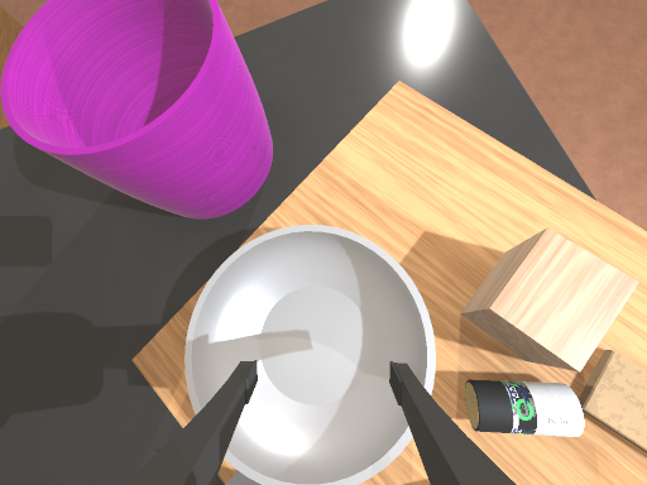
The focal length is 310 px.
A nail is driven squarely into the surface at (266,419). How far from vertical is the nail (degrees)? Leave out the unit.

34

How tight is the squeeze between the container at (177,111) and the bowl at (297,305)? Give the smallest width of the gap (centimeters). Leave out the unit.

4

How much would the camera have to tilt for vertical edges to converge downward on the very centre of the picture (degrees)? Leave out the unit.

18

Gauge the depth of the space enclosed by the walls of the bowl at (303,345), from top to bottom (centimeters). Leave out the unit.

3

